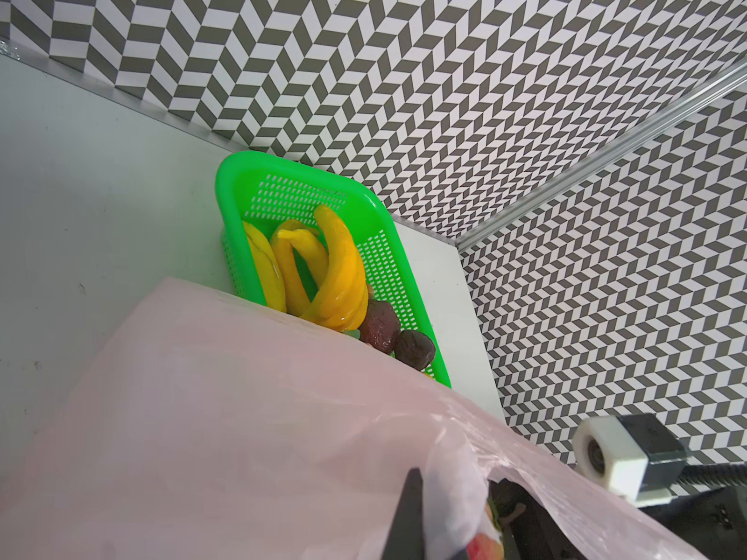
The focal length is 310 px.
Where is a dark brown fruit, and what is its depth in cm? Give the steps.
Location: (416, 351)
Endpoints: (397, 339), (433, 358)
Span in pixels = √((433 − 397)² + (358 − 339)²) = 41 px
Real span ≈ 5.8 cm
Depth = focal length × real span / span in pixels = 310 × 5.8 / 41 = 43.9 cm
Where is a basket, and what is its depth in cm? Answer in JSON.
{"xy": [269, 189], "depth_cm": 40.1}
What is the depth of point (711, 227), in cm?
61.5
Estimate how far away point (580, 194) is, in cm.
76.1
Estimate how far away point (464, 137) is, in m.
0.579
